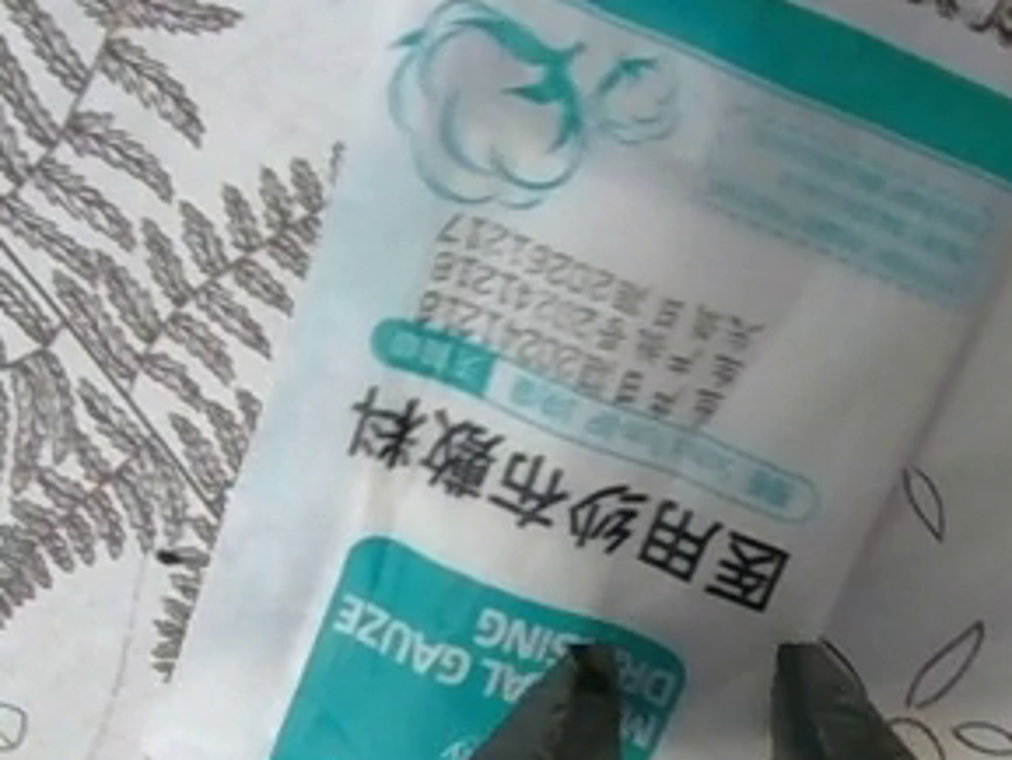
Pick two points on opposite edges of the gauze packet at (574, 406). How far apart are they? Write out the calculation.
Physical size ≈ 5.7 cm
Edge pixels: (312, 287), (864, 537)
Size in pixels = sqrt((864 - 312)^2 + (537 - 287)^2) = 606 px
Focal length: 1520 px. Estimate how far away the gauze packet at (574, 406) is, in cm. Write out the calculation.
Depth = focal length * physical size / size in pixels = 1520 * 5.7 / 606 = 14.3 cm
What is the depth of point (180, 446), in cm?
14.7
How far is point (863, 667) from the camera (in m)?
0.152
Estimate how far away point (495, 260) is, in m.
0.140
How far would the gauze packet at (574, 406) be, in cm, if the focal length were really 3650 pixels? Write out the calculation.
Depth = focal length * physical size / size in pixels = 3650 * 5.7 / 606 = 34.3 cm
